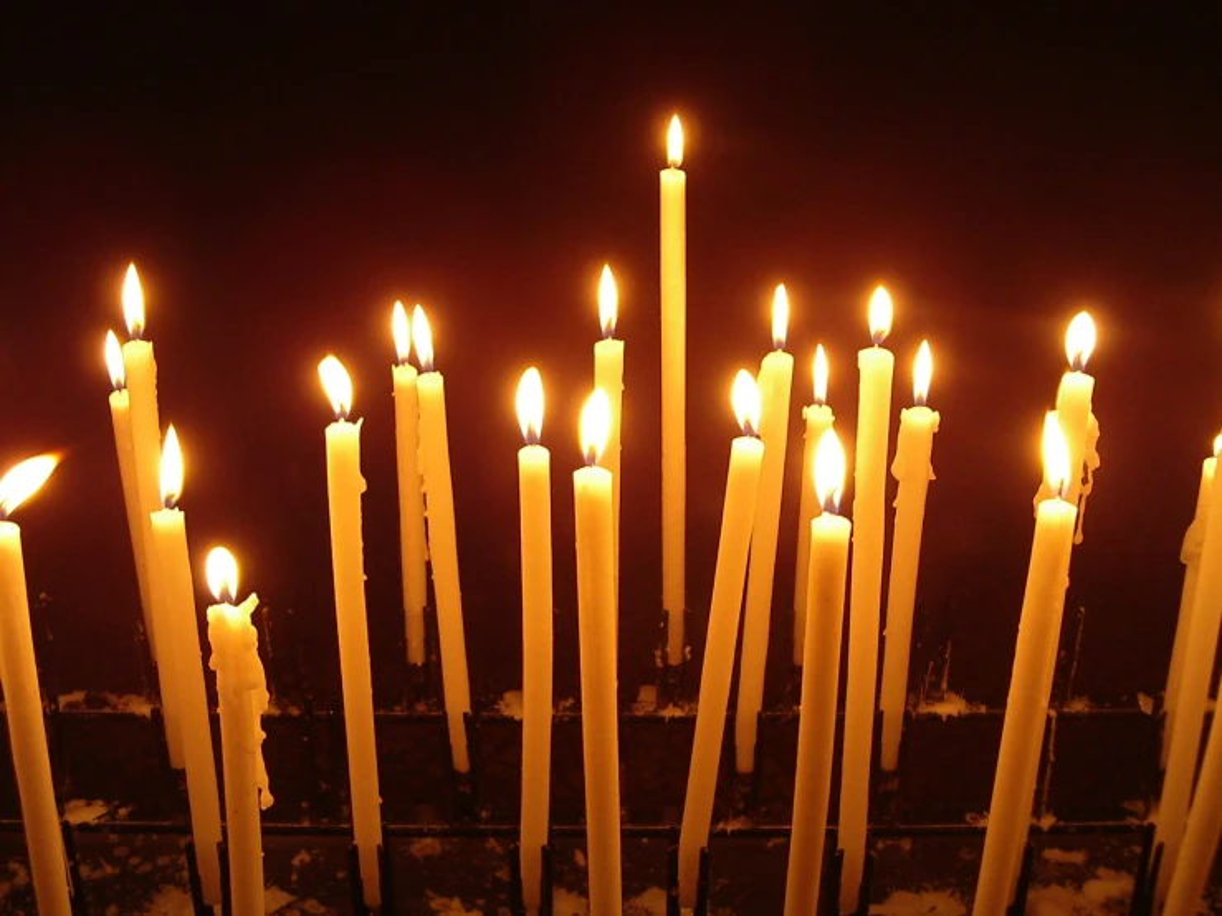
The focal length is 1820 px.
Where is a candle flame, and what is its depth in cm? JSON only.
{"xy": [829, 472], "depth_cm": 59.4}
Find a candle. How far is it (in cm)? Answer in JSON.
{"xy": [865, 594], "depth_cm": 67.1}
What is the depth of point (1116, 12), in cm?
78.1
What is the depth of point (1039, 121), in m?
0.804
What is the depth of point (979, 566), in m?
0.902
